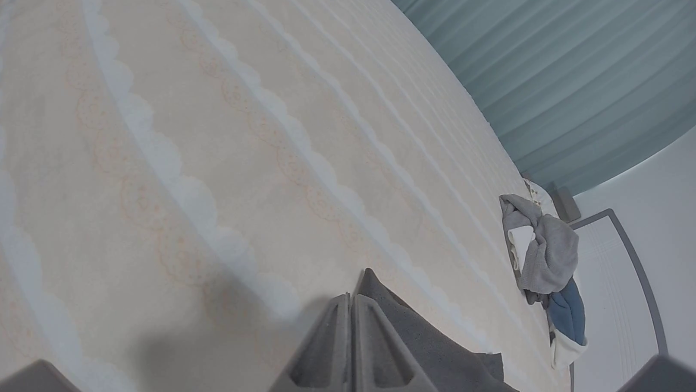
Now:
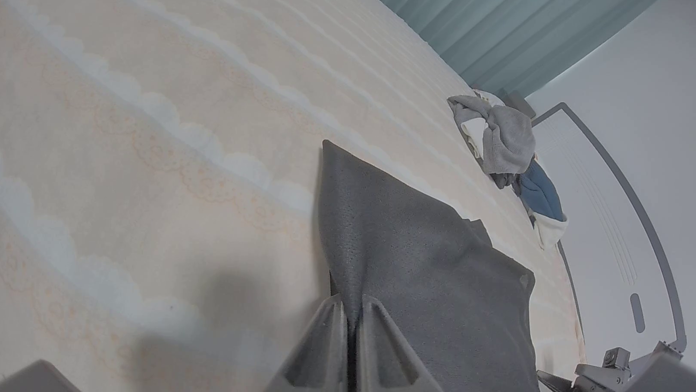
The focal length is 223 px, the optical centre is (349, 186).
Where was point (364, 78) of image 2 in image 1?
[426, 177]
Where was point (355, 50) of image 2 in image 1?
[422, 138]
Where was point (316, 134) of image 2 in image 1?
[362, 254]
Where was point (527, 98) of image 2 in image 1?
[576, 197]
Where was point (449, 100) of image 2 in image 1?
[502, 198]
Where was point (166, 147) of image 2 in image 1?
[194, 255]
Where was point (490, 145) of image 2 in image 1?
[533, 261]
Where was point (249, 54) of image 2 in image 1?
[313, 138]
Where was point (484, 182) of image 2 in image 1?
[515, 300]
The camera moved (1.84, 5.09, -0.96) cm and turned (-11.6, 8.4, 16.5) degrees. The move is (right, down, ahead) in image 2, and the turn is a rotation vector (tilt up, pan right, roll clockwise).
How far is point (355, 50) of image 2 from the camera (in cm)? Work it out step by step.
Match in image 1: (422, 138)
Lens distortion: too large to triangulate
Depth by eye ~ 27.9 cm
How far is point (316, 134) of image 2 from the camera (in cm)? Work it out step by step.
Match in image 1: (362, 254)
Lens distortion: small
With the camera's turn undone = (362, 254) rotated by (11.6, -8.4, -16.5) degrees = (341, 206)
Parallax in y = 206 - 134 = 72 px
Pixels from centre = 206 - 186 = 20 px
Depth = (focal length * move down - pixels from centre * move ahead) / parallax = (223 * 5.09 - 20 * (-0.96)) / 72 = (1135.07 - (-19.2)) / 72 = 1154.27 / 72 = 16.0 cm
